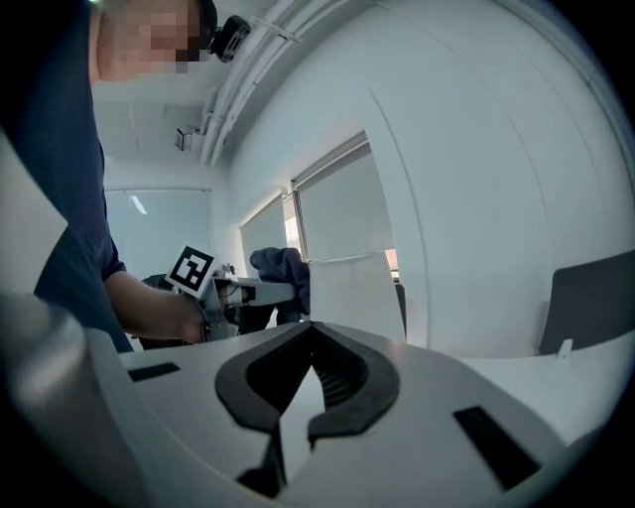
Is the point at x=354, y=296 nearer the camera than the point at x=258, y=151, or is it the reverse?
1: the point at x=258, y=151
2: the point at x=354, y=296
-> 2
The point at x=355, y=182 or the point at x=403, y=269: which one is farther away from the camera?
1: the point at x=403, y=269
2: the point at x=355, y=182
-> 2
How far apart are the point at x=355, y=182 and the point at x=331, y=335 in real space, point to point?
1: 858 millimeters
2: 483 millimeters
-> 1
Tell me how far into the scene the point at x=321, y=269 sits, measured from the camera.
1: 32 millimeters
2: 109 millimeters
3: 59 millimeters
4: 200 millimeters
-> 4
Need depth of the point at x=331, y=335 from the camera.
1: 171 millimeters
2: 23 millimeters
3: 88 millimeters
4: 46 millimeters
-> 3
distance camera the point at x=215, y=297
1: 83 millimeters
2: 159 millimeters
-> 2
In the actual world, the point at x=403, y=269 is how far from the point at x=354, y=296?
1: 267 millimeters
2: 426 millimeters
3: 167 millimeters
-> 2
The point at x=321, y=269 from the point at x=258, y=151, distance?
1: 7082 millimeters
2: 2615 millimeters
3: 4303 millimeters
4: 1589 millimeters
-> 4
